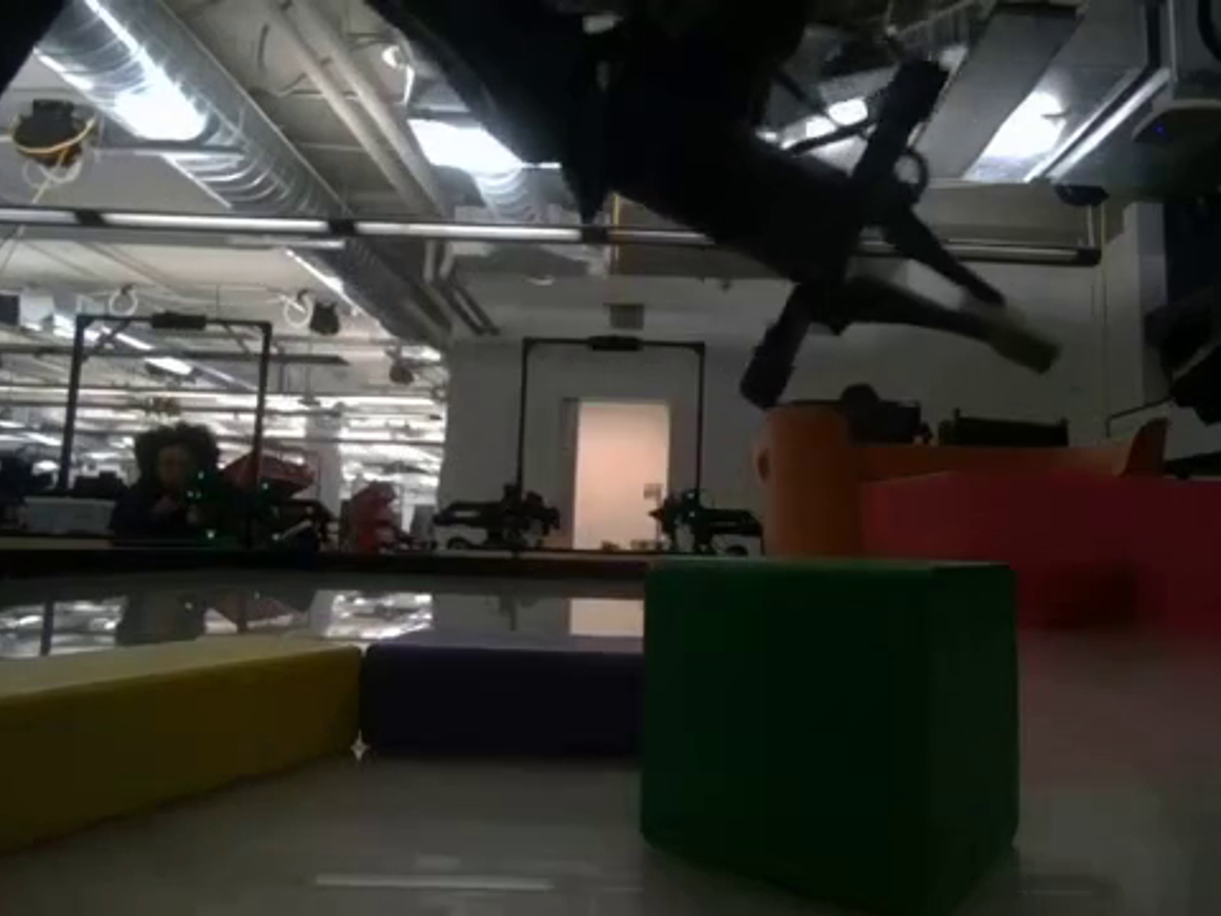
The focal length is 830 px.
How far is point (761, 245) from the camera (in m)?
0.401
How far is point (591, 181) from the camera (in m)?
0.398
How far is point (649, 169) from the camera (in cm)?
39.6
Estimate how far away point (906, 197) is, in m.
0.373
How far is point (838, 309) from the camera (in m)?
0.405
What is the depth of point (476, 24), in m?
0.381
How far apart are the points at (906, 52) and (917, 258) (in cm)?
8.8
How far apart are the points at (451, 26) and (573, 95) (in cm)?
6.2
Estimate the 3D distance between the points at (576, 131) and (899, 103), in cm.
16.1
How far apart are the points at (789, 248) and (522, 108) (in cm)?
14.0
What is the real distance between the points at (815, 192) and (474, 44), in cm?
17.0
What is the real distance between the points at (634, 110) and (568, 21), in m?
0.049
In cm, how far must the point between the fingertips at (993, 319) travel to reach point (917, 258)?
5.6
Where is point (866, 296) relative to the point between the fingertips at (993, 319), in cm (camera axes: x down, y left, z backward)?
-0.8, 6.7, 1.8
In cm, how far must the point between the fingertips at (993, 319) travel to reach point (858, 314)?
7.1
